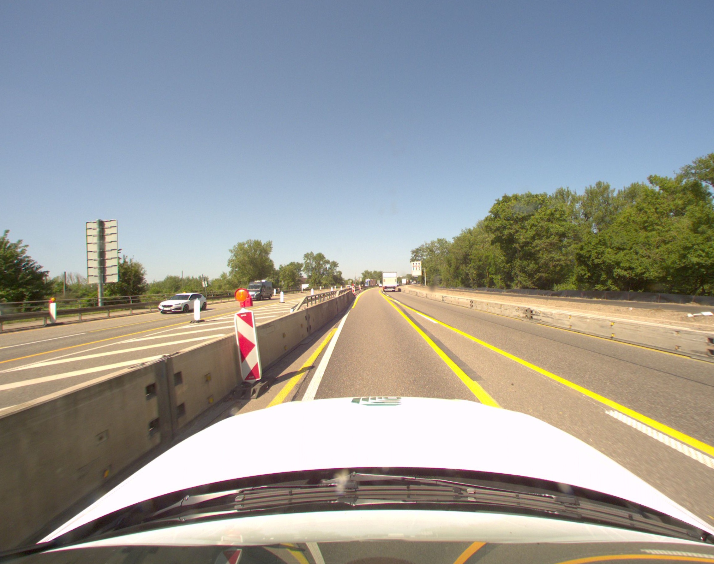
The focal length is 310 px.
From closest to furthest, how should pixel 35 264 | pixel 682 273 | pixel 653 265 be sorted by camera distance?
pixel 682 273, pixel 653 265, pixel 35 264

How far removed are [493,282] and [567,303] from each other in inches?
1120

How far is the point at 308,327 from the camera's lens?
9.14 m

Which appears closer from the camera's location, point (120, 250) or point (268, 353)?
point (268, 353)

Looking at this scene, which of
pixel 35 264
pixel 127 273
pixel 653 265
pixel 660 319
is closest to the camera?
pixel 660 319

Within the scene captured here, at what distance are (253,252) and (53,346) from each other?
174 ft

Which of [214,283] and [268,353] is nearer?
[268,353]

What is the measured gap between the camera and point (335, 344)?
7.93 meters

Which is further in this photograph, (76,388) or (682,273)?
(682,273)

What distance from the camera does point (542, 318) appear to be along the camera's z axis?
1016 cm

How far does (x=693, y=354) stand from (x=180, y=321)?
21295mm

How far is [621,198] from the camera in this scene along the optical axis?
54.6 metres

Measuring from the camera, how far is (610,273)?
780 inches

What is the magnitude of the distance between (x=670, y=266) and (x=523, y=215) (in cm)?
1474

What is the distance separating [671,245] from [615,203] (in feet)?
164

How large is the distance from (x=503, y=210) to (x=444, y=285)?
42.3 meters

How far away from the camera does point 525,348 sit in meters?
6.66

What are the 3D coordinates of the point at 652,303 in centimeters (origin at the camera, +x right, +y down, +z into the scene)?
(1449, 104, 1420)

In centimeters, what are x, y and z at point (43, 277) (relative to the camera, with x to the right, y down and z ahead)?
(-2320, -33, 2410)

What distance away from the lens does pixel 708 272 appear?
1354cm

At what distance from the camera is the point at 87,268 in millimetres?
26687

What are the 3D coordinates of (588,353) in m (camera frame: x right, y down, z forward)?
(4.75, 1.45, 6.02)

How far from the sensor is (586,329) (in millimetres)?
8163
